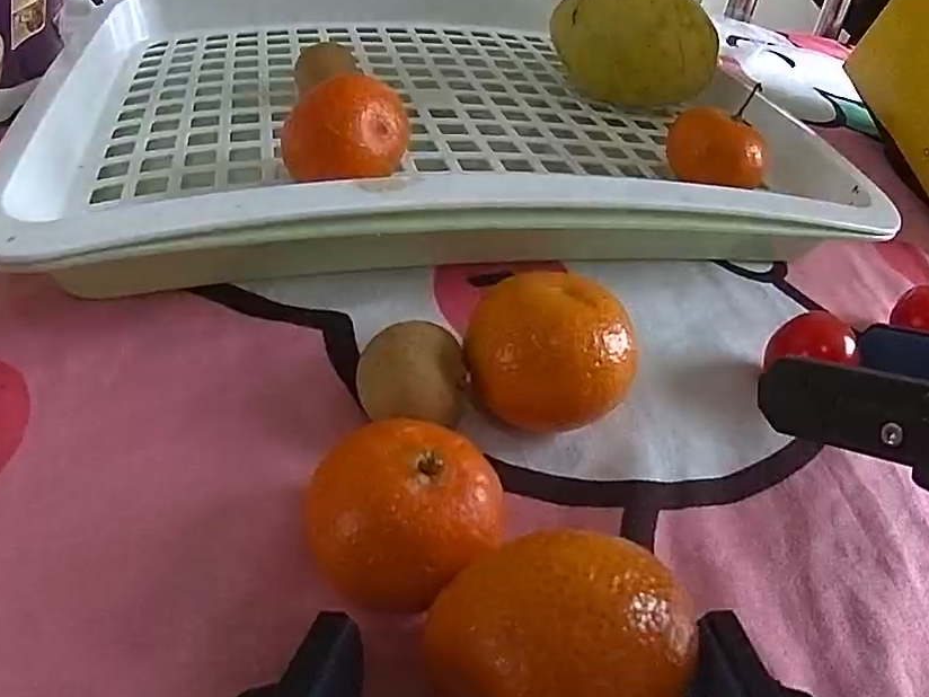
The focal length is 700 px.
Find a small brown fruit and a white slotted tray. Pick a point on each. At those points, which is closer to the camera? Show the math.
Small brown fruit: at (410, 369), depth ≈ 14.6 cm
White slotted tray: at (135, 176), depth ≈ 18.8 cm
Comparison: 14.6 < 18.8
Answer: small brown fruit
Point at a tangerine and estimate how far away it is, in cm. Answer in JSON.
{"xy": [562, 644], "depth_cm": 9.2}
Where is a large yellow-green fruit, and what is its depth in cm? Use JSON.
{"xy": [636, 43], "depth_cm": 24.8}
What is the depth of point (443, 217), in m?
0.161
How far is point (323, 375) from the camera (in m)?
0.166
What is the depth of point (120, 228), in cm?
13.3
